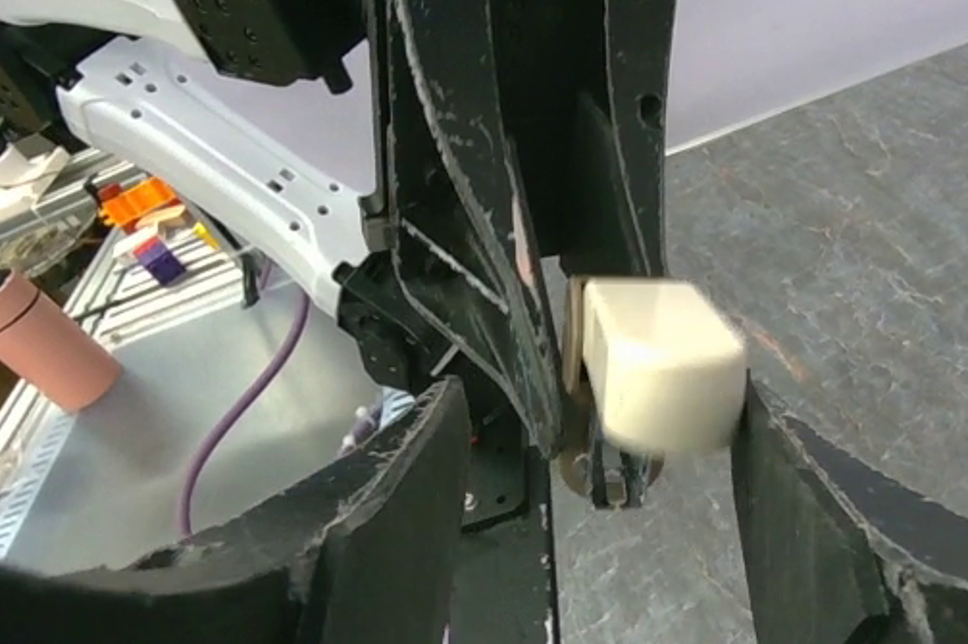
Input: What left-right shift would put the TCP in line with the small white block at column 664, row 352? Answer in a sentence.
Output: For the fingers to line up with the small white block at column 664, row 352, the hand should shift 10 millimetres right.
